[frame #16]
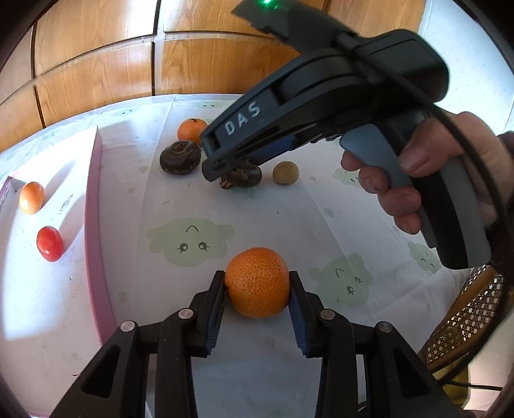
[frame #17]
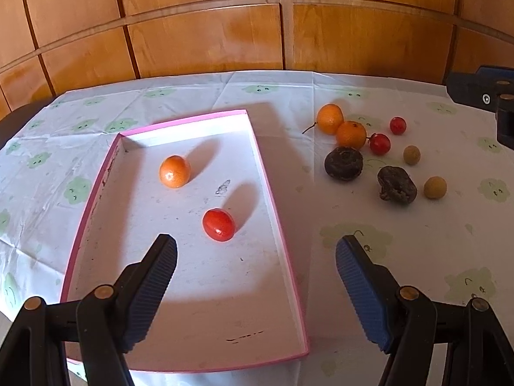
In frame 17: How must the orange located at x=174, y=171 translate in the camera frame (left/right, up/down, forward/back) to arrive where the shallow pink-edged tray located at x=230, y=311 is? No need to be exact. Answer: 0.06 m right / 0.10 m down / 0.09 m back
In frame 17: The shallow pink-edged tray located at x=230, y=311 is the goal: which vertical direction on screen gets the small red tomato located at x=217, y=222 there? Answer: down
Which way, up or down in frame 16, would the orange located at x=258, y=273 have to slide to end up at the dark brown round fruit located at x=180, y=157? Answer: up
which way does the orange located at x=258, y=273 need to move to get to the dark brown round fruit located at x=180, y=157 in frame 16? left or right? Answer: left
